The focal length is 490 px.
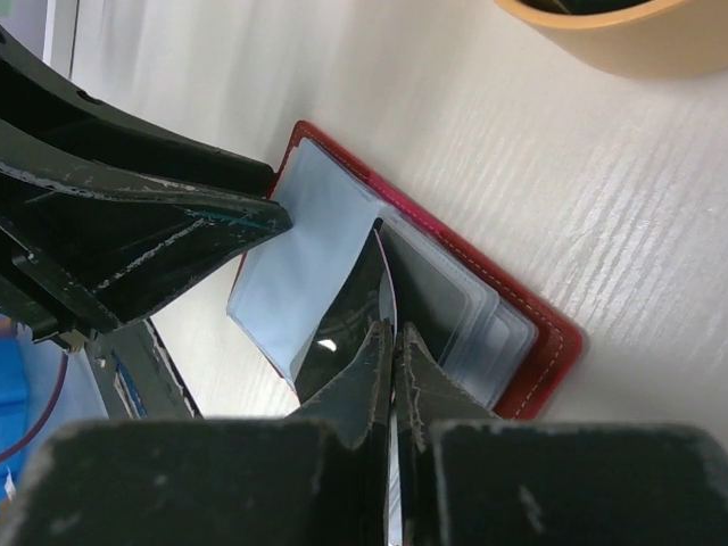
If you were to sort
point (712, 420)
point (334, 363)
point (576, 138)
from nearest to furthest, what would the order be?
1. point (712, 420)
2. point (576, 138)
3. point (334, 363)

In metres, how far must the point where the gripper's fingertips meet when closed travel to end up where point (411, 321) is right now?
0.01

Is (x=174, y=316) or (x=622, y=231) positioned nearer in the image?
(x=622, y=231)

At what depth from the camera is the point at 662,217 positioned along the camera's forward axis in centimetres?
11.0

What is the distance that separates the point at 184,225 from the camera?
19.2cm

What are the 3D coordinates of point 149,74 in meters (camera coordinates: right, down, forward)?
(-0.158, -0.147, 0.375)

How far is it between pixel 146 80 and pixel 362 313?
1.002 feet

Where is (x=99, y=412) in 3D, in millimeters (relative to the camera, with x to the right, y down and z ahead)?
(-238, 126, 460)

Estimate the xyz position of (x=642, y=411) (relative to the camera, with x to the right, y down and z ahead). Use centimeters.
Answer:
(6.7, 3.3, 11.3)

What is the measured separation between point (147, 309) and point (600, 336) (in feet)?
0.55

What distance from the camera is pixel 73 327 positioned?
0.626 ft

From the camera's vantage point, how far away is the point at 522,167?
139mm

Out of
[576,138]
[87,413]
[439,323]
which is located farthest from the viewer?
[87,413]

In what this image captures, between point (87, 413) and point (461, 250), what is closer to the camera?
point (461, 250)

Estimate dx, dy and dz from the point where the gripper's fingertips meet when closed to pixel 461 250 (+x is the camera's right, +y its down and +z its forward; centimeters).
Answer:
(2.1, -2.4, 0.4)

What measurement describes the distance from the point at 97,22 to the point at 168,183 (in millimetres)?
416

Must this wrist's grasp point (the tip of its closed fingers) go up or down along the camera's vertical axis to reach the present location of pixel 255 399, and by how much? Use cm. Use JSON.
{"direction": "down", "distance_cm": 4.7}

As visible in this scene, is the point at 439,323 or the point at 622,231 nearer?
the point at 622,231

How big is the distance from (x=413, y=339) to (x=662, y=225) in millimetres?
65

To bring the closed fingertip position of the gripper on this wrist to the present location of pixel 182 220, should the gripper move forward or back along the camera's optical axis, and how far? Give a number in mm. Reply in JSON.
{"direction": "forward", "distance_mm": 41}

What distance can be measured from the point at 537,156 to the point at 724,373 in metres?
0.07

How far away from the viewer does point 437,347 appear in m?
0.15

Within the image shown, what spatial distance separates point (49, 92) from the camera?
0.603ft

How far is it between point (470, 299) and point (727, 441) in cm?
6.9

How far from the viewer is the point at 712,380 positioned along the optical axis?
0.335ft

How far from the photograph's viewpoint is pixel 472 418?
76 mm

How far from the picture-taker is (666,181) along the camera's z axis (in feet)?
0.36
